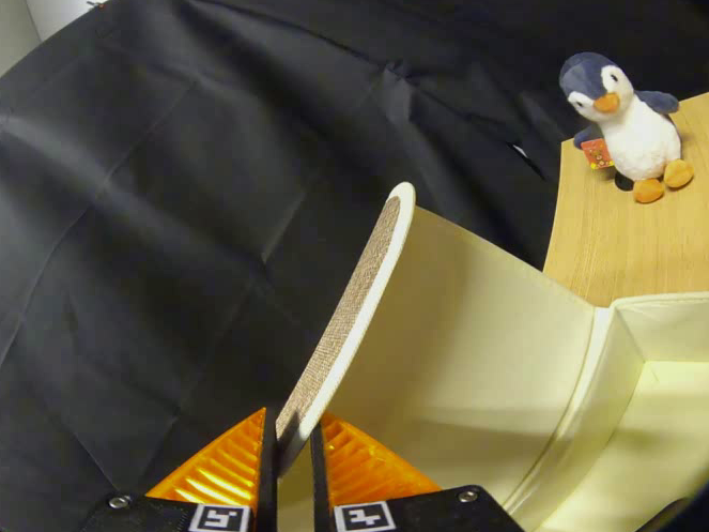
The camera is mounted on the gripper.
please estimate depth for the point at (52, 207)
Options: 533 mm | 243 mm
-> 533 mm
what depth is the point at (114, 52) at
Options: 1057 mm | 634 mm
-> 634 mm
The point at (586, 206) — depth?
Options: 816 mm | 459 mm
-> 459 mm
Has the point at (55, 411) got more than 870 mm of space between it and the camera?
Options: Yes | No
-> No
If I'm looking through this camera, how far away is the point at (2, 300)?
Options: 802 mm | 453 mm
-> 453 mm
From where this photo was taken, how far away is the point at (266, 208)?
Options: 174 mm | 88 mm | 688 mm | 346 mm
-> 688 mm
